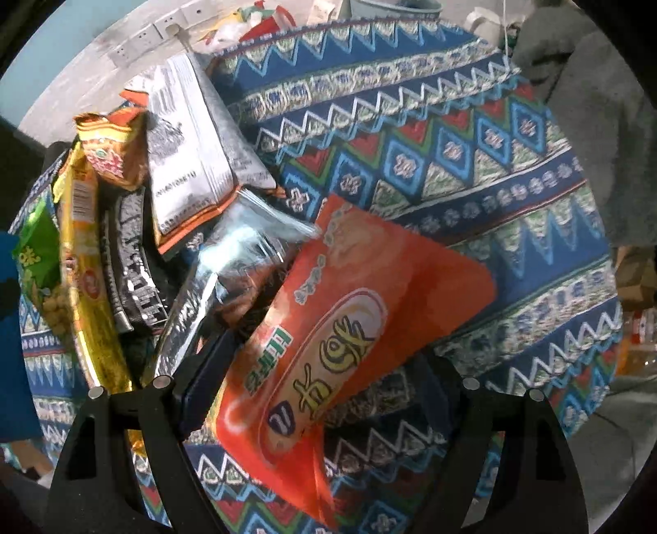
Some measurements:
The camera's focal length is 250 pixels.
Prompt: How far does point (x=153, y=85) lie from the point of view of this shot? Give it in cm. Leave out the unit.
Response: 10.1

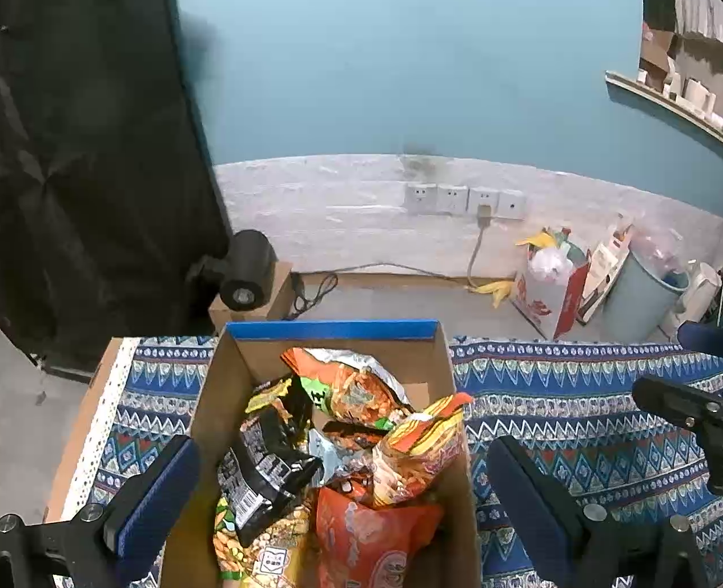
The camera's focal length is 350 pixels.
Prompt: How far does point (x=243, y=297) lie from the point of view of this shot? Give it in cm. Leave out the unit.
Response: 84.7

